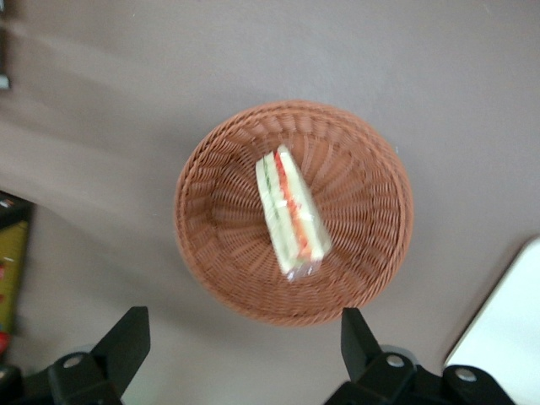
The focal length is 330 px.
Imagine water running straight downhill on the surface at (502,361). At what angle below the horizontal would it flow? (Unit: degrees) approximately 1 deg
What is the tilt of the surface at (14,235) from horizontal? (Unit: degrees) approximately 89 deg
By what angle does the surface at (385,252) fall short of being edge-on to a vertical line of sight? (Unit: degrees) approximately 29 deg
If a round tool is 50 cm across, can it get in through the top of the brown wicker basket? no
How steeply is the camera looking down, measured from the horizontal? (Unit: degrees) approximately 74 deg
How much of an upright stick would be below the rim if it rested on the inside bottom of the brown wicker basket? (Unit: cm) approximately 4 cm
